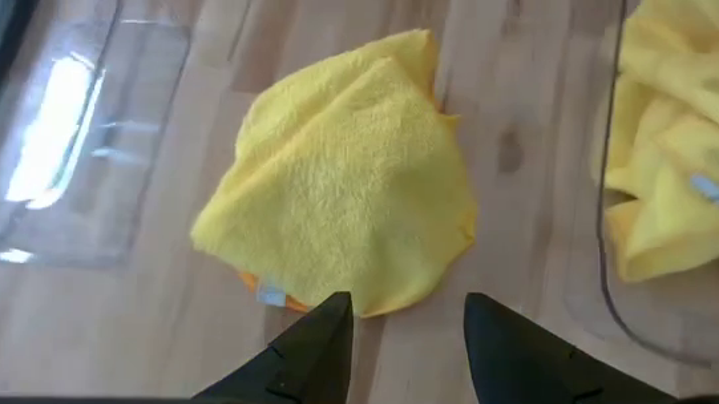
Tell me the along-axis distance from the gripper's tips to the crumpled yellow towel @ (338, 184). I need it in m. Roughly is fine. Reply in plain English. Depth-wise, along the approach, the crumpled yellow towel @ (338, 184) lies in front of the fingers by 0.16 meters.
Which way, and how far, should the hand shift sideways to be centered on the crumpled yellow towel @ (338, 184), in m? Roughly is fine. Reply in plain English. The side offset from the fingertips to the crumpled yellow towel @ (338, 184) works out to 0.03 meters to the left.
